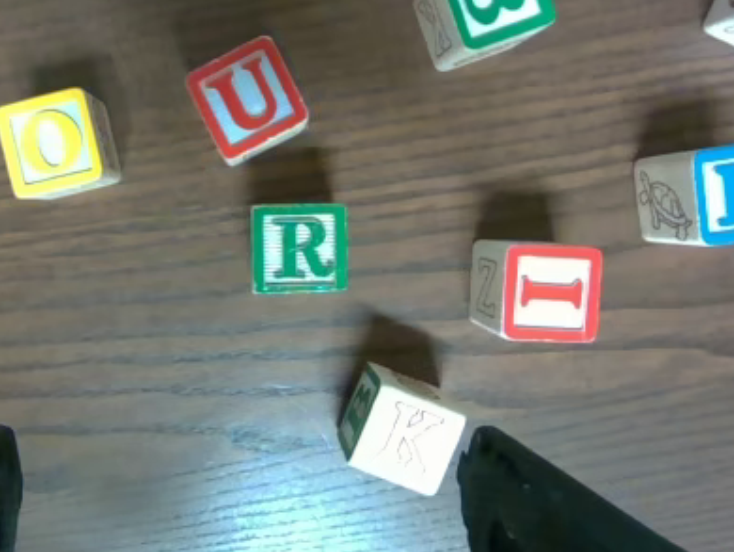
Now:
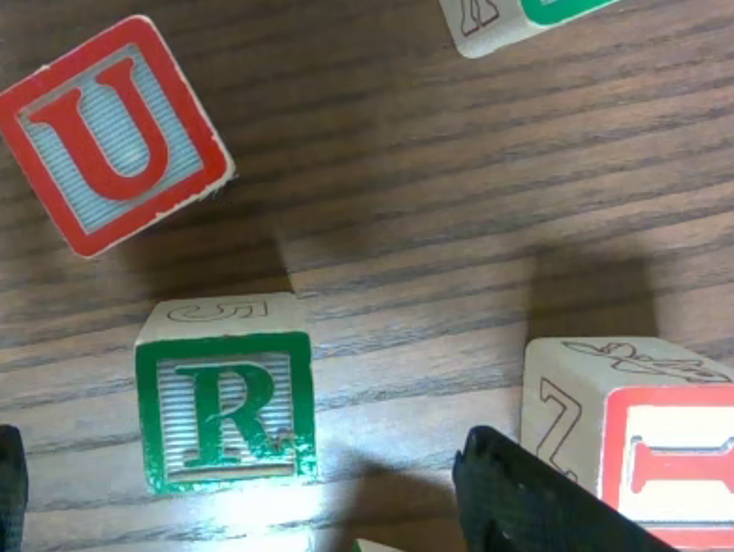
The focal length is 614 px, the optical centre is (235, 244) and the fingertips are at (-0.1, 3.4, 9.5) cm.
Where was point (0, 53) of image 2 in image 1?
[171, 58]
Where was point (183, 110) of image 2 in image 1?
[285, 84]
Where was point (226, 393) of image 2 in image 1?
[299, 237]
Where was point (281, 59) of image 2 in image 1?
[333, 67]
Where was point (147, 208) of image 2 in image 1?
[263, 134]
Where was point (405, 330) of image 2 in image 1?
[399, 231]
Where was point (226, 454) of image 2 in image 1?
[298, 273]
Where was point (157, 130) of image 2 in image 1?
[271, 94]
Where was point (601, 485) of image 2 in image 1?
[504, 304]
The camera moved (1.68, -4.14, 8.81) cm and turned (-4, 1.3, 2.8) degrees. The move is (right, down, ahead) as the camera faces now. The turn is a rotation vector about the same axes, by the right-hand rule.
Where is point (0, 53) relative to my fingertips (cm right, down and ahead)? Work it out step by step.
Match in image 1: (171, 58)
Lens distortion: small
Corrected for the turn = (171, 58) rotated by (4, -1.3, -2.8) degrees = (145, 13)
Shift in x = 145 - 0 = 145 px
Pixels from centre = 145 - 235 = -90 px
Depth = (focal length * move right - pixels from centre * move ahead) / shift = (614 * 1.68 - (-90) * 8.81) / 145 = (1031.52 - (-792.9)) / 145 = 1824.42 / 145 = 12.6 cm
Right of the camera = (x - centre x) * depth / focal length = (0 - 235) * 12.6 / 614 = -4.8 cm
Down from the camera = (y - centre y) * depth / focal length = (53 - 244) * 12.6 / 614 = -3.9 cm
Offset = (right, down, depth) - fingertips = (-4.8, -3.9, 12.6) - (-0.1, 3.4, 9.5) = (-4.7, -7.3, 3.1) cm
Between the fingers? no
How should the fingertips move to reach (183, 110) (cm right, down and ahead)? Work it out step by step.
Match in image 1: (285, 84)
Lens distortion: small
Corrected for the turn = (285, 84) rotated by (4, -1.3, -2.8) degrees = (263, 36)
Shift in x = 263 - 183 = 80 px
Pixels from centre = 263 - 235 = 28 px
Depth = (focal length * move right - pixels from centre * move ahead) / shift = (614 * 1.68 - 28 * 8.81) / 80 = (1031.52 - 246.68) / 80 = 784.84 / 80 = 9.8 cm
Right of the camera = (x - centre x) * depth / focal length = (183 - 235) * 9.8 / 614 = -0.8 cm
Down from the camera = (y - centre y) * depth / focal length = (110 - 244) * 9.8 / 614 = -2.1 cm
Offset = (right, down, depth) - fingertips = (-0.8, -2.1, 9.8) - (-0.1, 3.4, 9.5) = (-0.7, -5.5, 0.3) cm
Between the fingers? no
